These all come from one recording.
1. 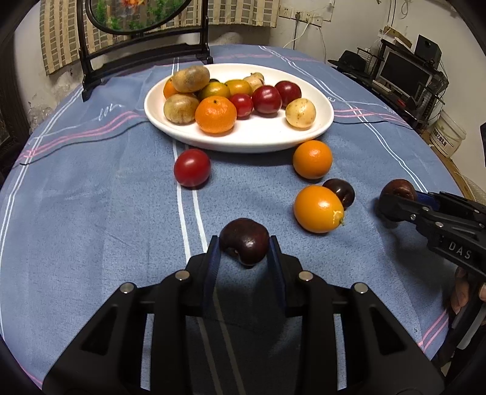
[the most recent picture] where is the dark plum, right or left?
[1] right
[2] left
1

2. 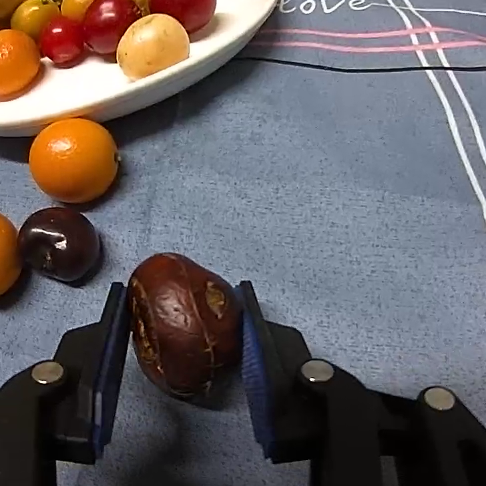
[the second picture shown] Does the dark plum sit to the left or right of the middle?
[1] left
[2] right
1

